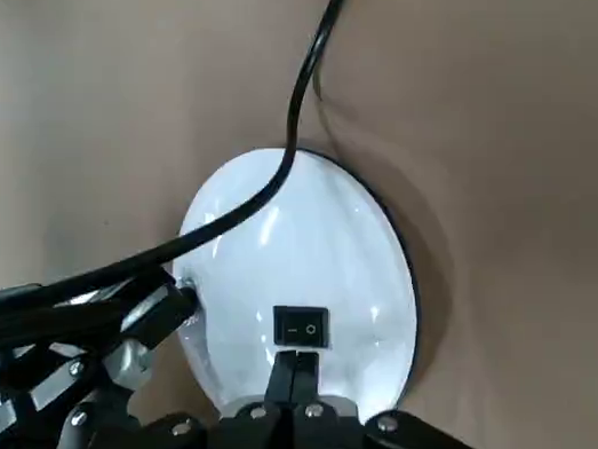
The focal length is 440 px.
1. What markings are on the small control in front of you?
A line and a circle
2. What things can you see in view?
I can see a shiny white rounded object with a black rocker switch, a black cable, a plain brownish surface, and black and silver mechanical parts with screws.
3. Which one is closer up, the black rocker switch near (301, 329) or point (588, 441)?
point (588, 441)
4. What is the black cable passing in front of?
The black cable passes in front of the shiny white rounded object.
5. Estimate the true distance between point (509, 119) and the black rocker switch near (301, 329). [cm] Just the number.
12.1
